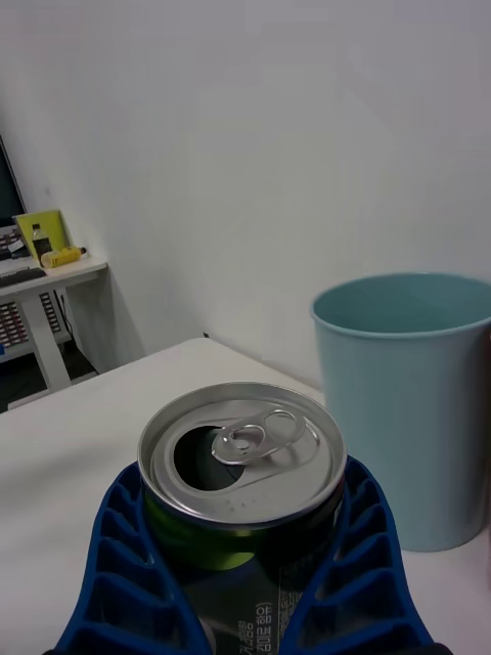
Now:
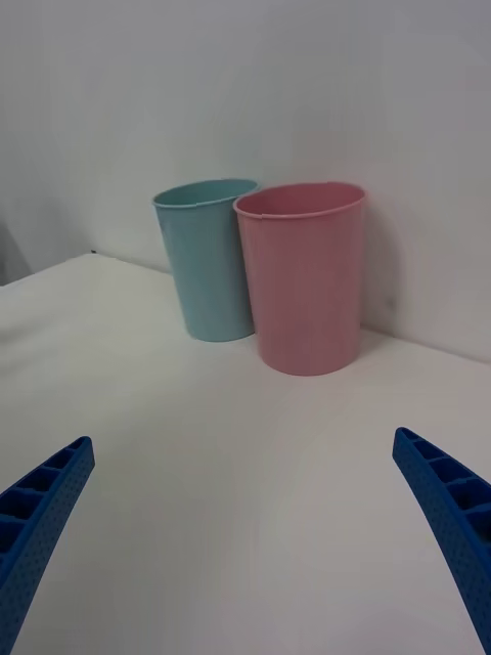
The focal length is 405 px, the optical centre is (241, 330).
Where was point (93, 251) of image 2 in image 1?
[206, 334]
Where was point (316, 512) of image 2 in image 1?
out of view
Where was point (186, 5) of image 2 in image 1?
[383, 17]
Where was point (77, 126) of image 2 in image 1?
[202, 194]
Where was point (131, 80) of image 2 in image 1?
[278, 135]
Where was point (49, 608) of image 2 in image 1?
out of view
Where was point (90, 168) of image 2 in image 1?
[212, 242]
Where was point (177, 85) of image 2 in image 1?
[349, 136]
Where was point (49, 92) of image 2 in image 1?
[176, 158]
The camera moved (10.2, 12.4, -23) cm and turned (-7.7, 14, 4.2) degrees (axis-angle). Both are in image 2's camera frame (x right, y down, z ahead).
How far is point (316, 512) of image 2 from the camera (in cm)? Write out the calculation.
Same point in image 1: out of view, so can't triangulate
Depth by eye ≈ 37.4 cm
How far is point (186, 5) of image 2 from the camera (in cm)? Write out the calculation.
Same point in image 1: (383, 17)
Lens distortion: too large to triangulate
Depth by eye ≈ 58.5 cm
